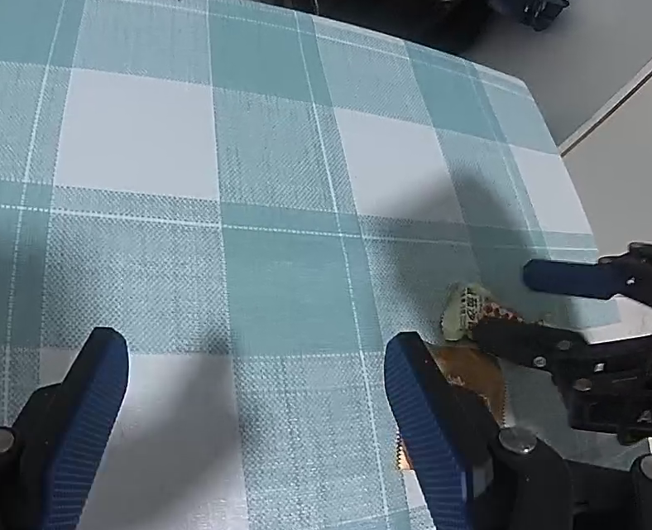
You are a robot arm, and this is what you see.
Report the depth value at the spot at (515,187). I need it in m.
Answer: It's about 0.327 m away.
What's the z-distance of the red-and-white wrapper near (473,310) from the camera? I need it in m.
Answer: That's 0.251 m.
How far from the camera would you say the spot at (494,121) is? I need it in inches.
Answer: Approximately 13.8 in.
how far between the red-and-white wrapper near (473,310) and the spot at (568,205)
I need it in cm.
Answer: Around 15.9 cm, point to point.
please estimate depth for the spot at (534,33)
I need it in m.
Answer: 0.459 m.
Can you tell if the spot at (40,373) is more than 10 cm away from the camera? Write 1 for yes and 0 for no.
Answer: 1
